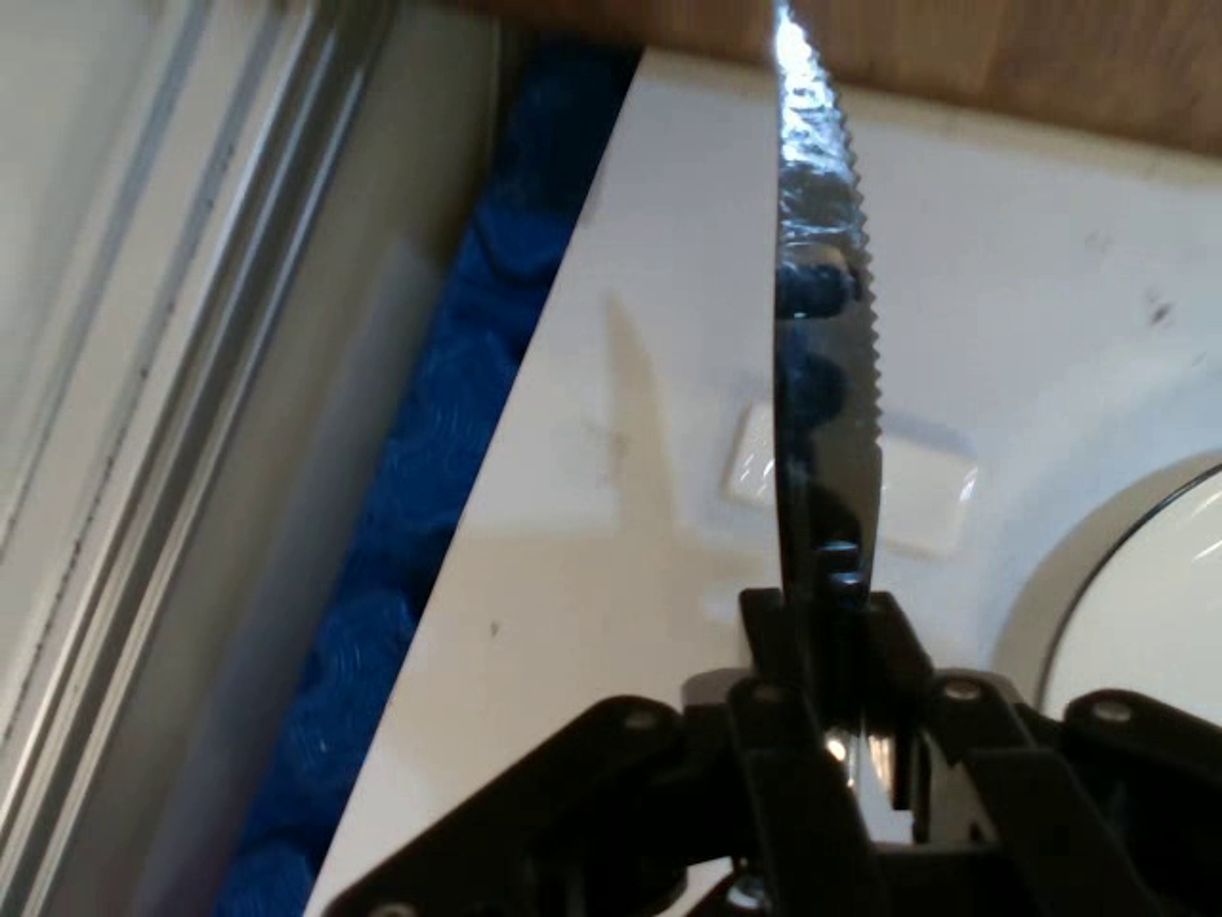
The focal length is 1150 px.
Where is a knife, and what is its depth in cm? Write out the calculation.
Position in the image: (825, 377)
Opposite edges: (774, 366), (875, 363)
Apparent size = √((875 - 774)² + (366 - 363)²) = 101 px
Actual size ≈ 1.5 cm
Distance = focal length × actual size / apparent size = 1150 × 1.5 / 101 = 17.1 cm
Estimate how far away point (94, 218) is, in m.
0.45
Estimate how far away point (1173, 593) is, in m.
0.34
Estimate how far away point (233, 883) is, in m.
0.63
